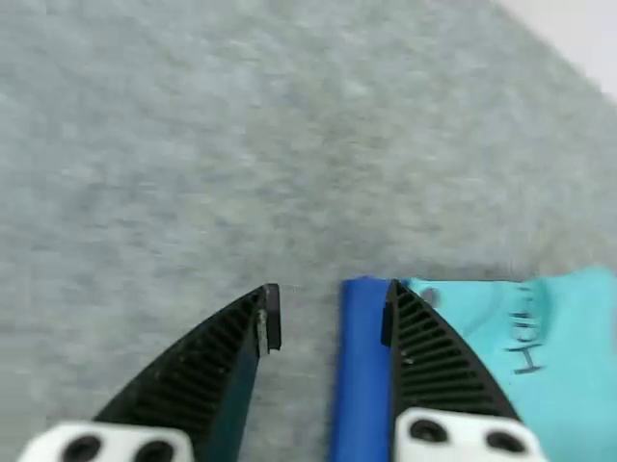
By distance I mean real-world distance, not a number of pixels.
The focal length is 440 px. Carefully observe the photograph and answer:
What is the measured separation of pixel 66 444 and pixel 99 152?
0.382 ft

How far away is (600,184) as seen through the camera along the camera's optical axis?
31.0 centimetres

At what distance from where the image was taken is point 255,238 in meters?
0.19

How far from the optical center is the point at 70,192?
0.512 ft

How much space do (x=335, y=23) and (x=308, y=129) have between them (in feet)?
0.20

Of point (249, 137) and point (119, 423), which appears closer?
point (119, 423)

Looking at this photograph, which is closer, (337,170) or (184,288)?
(184,288)

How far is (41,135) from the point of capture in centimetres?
15.3

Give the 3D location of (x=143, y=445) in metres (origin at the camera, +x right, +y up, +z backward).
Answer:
(-0.025, -0.036, -0.071)

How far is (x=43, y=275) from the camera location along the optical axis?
0.493 ft

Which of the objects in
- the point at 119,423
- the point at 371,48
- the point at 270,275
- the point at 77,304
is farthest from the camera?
the point at 371,48

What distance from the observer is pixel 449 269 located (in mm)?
236

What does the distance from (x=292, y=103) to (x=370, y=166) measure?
1.99 inches

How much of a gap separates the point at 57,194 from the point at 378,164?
0.14 meters

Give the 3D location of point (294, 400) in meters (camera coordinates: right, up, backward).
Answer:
(-0.001, -0.075, -0.188)

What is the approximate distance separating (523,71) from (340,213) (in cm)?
17.6

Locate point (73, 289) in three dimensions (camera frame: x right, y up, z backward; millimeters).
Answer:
(-78, -22, -154)

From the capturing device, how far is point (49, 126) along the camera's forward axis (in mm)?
155

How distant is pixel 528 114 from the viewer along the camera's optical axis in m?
0.28

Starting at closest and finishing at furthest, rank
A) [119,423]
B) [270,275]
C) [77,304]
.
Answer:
[119,423]
[77,304]
[270,275]

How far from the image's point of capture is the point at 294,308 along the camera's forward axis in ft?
0.63

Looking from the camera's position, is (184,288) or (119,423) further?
(184,288)

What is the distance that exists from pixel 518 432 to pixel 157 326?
0.422ft
